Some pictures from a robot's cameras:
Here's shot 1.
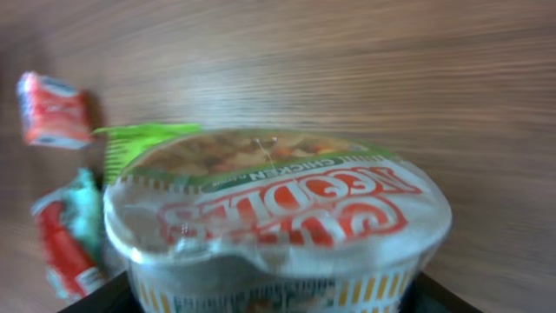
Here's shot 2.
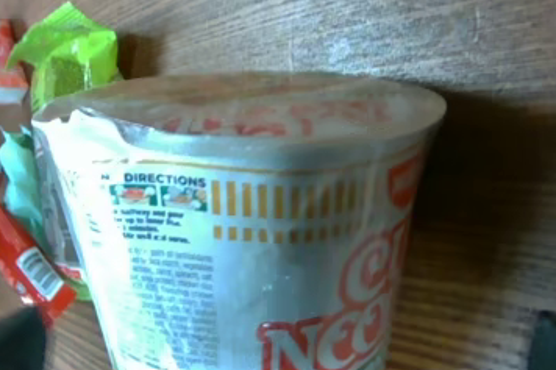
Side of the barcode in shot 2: left.
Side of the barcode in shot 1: left.
